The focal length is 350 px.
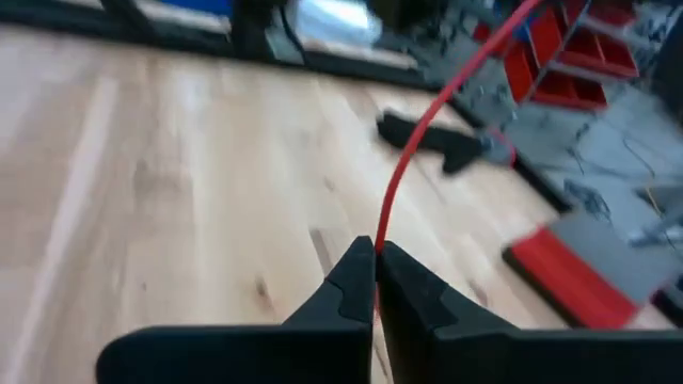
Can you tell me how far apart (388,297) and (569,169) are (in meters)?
3.15

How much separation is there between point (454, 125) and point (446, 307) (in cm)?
56.6

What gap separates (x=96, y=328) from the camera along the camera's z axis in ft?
0.63

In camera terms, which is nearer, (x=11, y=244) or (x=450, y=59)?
(x=11, y=244)

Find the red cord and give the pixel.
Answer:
[385,210]

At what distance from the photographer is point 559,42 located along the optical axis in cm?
250.1

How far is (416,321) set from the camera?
0.07m

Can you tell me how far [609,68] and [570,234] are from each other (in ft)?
10.91

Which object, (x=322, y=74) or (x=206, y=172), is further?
(x=322, y=74)

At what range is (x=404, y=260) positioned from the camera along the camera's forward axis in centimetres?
8.8

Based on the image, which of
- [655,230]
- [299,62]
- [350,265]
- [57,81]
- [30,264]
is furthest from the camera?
[655,230]

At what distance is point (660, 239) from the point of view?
218.2cm

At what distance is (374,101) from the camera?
0.55 m

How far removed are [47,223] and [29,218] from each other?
0.46 inches

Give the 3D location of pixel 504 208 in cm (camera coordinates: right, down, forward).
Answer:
(20.1, 1.9, 43.0)

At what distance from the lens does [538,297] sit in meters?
0.33

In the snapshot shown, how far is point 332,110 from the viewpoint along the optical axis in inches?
19.10

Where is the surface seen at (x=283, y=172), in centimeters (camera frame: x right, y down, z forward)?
(-6.1, -2.2, 34.9)
